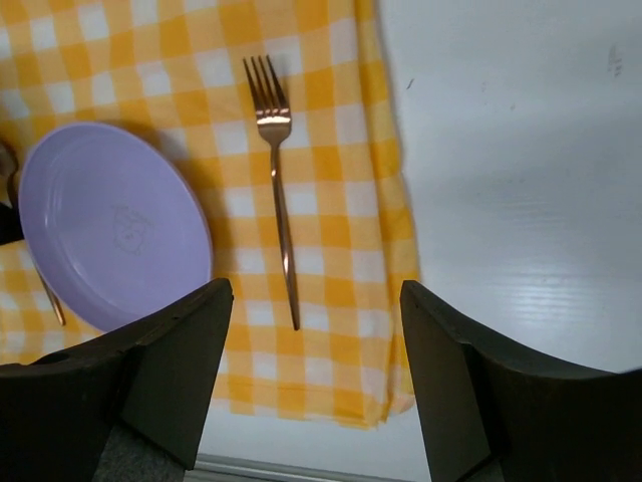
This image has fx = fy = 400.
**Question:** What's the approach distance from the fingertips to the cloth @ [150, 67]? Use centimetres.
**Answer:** Still 21.1 centimetres.

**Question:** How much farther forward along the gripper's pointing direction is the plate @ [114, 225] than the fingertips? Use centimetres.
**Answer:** The plate @ [114, 225]: 15.8 centimetres.

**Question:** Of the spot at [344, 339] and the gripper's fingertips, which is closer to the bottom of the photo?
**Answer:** The spot at [344, 339] is nearer the bottom of the photo than the gripper's fingertips.

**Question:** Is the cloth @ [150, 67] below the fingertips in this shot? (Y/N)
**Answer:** N.

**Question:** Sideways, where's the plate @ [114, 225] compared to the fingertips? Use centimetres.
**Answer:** Estimate: 19.3 centimetres left.

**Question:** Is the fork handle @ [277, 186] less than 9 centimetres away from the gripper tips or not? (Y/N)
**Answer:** N

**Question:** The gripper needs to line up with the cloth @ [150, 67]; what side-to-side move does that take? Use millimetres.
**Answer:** 133 millimetres left, approximately.

